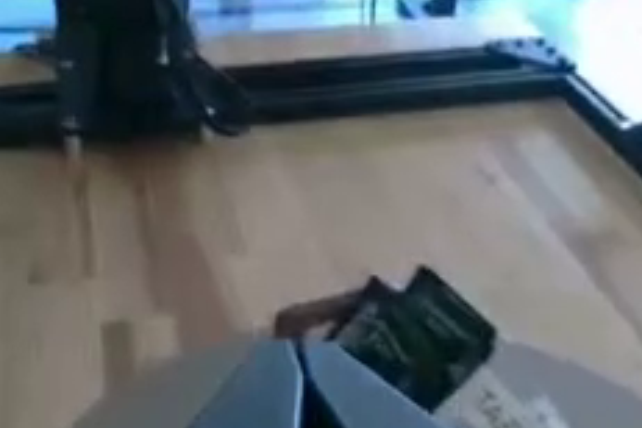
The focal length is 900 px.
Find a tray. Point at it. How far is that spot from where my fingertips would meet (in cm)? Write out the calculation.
Where the fingertips would meet: pixel (310, 375), depth ≈ 10.9 cm
Tray: pixel (409, 332), depth ≈ 42.9 cm
Ahead = object depth − fingertip depth = 42.9 − 10.9 = 32.0 cm
Right of the fingertips ≈ 7.8 cm
Down from the fingertips ≈ 3.4 cm
Total distance = √(ahead² + right² + down²) = √(32.0² + 7.8² + 3.4²) = 33.1 cm
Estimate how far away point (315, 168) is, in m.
0.690
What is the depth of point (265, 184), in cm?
67.1
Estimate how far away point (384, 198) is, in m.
0.656
